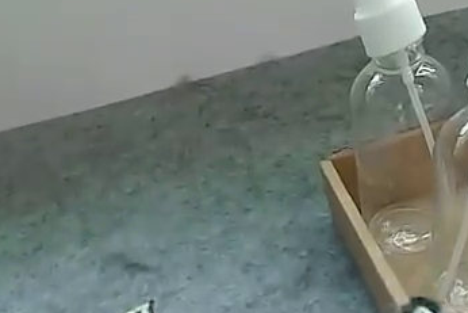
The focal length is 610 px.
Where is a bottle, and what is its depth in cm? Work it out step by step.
Pixel: (403, 91)
Endpoints: (351, 95), (450, 87)
Apparent size = √((450 − 351)² + (95 − 87)²) = 99 px
True size ≈ 3.9 cm
Distance = focal length × true size / apparent size = 610 × 3.9 / 99 = 24.0 cm
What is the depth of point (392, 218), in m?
0.313
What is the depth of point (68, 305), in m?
0.339
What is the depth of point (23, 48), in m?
0.461
